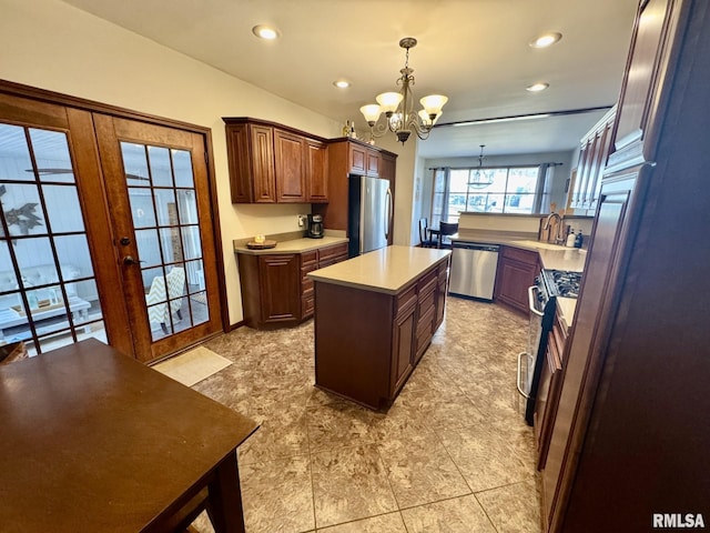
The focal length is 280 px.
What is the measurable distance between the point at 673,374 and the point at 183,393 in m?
1.41

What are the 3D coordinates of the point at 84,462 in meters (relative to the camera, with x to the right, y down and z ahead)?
(-0.63, 0.46, 0.66)

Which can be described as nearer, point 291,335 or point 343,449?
point 343,449

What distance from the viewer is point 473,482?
1.48m

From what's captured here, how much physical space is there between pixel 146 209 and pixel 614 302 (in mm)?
2936

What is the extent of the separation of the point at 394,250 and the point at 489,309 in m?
1.79

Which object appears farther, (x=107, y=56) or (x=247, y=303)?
(x=247, y=303)

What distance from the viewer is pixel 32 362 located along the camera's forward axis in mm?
1062

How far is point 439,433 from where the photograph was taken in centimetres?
178

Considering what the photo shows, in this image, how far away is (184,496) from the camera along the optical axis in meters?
0.61

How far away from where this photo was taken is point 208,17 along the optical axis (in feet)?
6.26

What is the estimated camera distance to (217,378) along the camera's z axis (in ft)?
7.58

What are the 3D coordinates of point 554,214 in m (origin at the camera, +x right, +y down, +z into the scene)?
(2.60, -0.67, 3.70)

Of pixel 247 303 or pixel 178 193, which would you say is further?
pixel 247 303

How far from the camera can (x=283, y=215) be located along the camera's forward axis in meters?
3.63

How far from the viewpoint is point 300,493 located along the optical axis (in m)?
1.42

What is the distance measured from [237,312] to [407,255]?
200 cm

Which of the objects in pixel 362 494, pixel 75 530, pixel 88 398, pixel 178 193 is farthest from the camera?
pixel 178 193

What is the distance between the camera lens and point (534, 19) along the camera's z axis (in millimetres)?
1862

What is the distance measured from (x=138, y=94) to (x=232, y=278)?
1741mm

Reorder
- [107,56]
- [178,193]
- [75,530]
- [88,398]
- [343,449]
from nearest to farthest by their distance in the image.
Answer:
1. [75,530]
2. [88,398]
3. [343,449]
4. [107,56]
5. [178,193]

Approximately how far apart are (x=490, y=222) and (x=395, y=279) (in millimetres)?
3090

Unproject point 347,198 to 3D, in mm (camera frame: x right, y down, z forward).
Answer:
(-97, -919, 3809)
